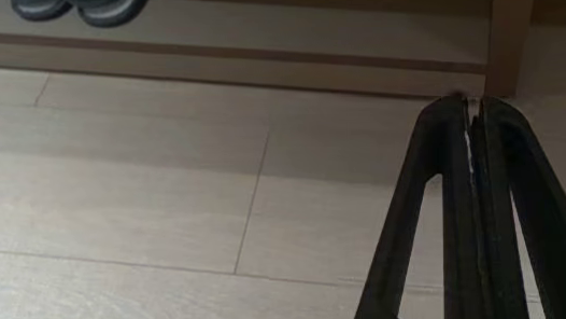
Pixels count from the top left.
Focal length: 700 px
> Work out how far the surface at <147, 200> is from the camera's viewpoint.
85.6 centimetres.
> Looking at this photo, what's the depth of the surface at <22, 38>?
92.6 centimetres.
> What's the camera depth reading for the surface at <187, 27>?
88.7 centimetres.
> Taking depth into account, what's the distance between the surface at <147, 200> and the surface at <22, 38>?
26.5 centimetres.
